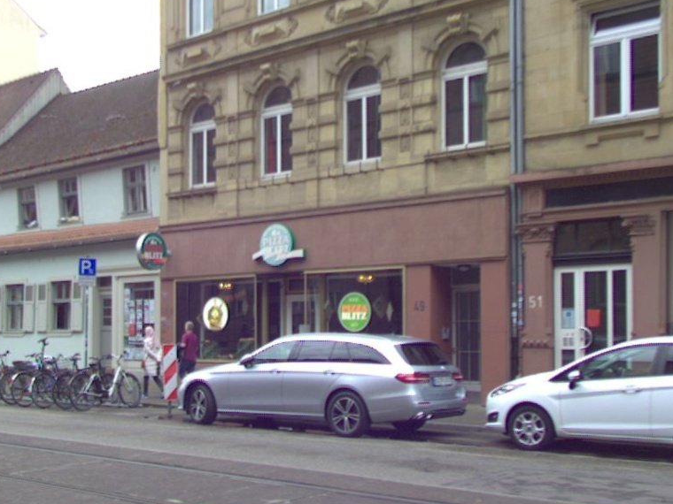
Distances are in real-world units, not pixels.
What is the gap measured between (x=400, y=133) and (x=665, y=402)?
9.03 metres

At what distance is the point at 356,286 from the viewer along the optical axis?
22286mm

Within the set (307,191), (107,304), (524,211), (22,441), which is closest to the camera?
(22,441)

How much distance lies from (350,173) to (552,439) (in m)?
8.93

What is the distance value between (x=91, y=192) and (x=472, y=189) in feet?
39.2

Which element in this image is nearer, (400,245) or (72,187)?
(400,245)

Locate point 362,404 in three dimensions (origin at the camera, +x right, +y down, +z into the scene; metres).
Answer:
(0.35, 2.09, 12.46)

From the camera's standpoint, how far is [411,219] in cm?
1799

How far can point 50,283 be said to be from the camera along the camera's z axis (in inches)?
984

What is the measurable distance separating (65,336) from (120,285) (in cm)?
264

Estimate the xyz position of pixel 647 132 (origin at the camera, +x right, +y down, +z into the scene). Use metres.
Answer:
(5.15, -1.92, 15.87)

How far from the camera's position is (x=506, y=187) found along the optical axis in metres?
16.9

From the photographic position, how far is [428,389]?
12371 millimetres

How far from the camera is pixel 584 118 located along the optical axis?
655 inches

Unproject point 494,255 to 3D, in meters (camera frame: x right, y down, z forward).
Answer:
(2.87, 0.10, 16.98)

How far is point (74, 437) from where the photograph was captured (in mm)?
12407

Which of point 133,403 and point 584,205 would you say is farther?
point 133,403

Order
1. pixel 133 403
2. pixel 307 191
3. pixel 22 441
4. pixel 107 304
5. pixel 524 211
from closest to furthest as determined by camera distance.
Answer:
pixel 22 441
pixel 524 211
pixel 133 403
pixel 307 191
pixel 107 304

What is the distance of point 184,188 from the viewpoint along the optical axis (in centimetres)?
2210

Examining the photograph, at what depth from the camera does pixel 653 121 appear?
15.8m

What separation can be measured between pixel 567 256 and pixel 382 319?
420 cm

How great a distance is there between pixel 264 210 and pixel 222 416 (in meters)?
7.36

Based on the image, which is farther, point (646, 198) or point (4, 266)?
point (4, 266)
